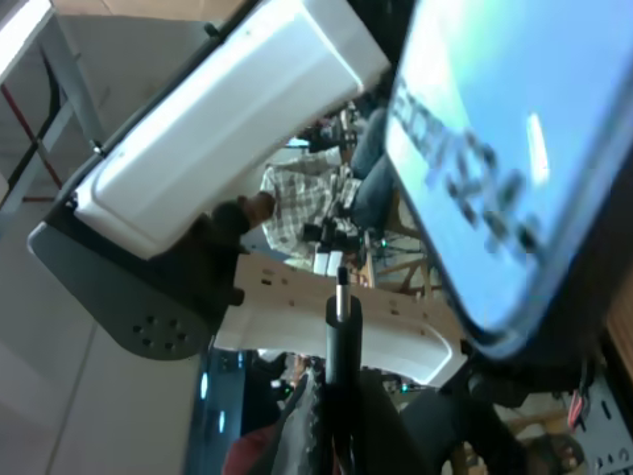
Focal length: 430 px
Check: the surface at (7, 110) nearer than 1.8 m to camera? no
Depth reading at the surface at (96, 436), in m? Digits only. 3.77
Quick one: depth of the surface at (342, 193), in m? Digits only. 2.04
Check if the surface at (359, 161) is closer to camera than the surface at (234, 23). no
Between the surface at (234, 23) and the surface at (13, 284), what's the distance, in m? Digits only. 4.04
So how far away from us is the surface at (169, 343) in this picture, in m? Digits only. 0.28
